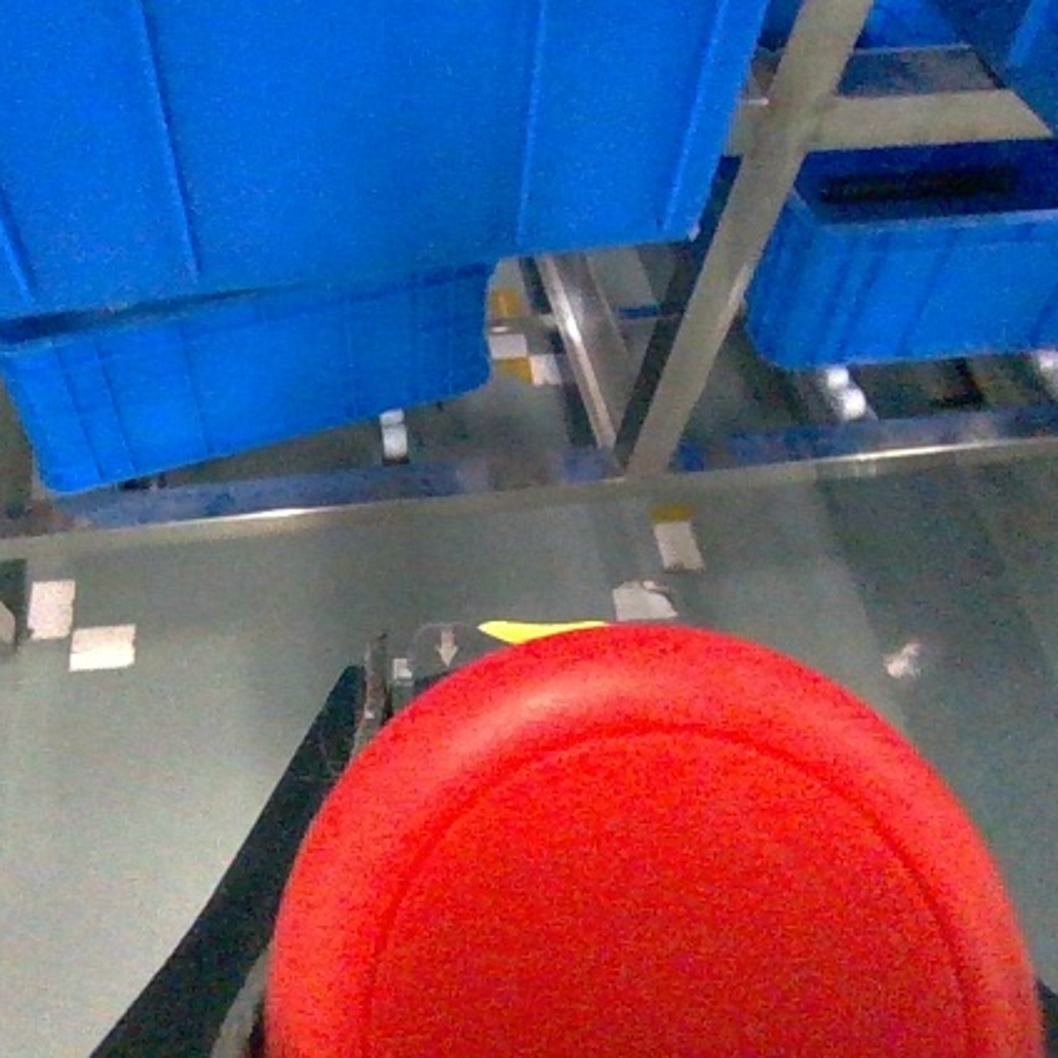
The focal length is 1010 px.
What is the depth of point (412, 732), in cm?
6.3
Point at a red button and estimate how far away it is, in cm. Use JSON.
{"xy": [655, 862], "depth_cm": 6.0}
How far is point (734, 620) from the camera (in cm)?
112.4
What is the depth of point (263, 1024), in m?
0.060
